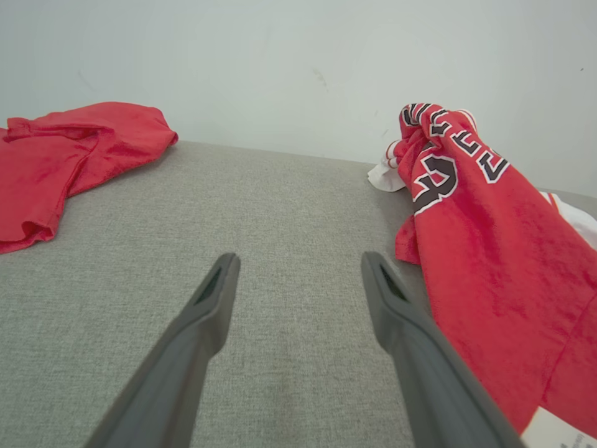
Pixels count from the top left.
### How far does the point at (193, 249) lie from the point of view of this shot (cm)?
21.4 cm

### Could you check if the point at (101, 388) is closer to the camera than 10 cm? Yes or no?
no

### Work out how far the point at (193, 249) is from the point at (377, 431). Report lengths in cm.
15.4 cm

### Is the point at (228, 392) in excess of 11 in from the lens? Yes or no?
no

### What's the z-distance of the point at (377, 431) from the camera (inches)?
5.9 in

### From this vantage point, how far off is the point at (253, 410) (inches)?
5.8 in

